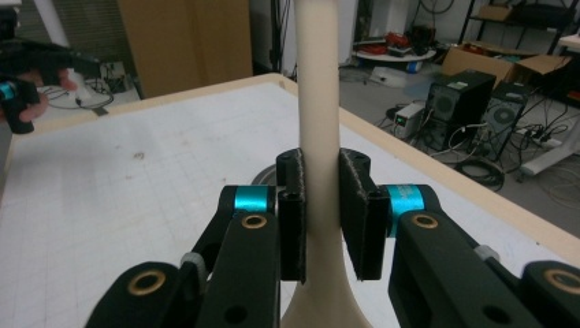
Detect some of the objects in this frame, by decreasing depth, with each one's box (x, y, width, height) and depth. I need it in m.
brown cardboard panel: [466, 41, 72, 16], 2.409 m
brown cardboard panel: [442, 48, 71, 37], 2.361 m
black metal shelf: [458, 0, 121, 55], 2.211 m
brown cardboard panel: [503, 64, 32, 21], 2.071 m
open cardboard box: [442, 41, 128, 44], 2.051 m
brown cardboard panel: [517, 55, 53, 20], 2.034 m
brown cardboard panel: [118, 0, 134, 97], 1.820 m
white power supply box: [393, 104, 31, 35], 1.658 m
black computer tower: [424, 70, 71, 80], 1.489 m
black computer tower: [472, 82, 59, 79], 1.413 m
round metal object: [252, 164, 24, 22], 0.416 m
round metal object: [242, 215, 25, 15], 0.081 m
round metal object: [412, 215, 26, 13], 0.077 m
round metal object: [127, 269, 39, 28], 0.059 m

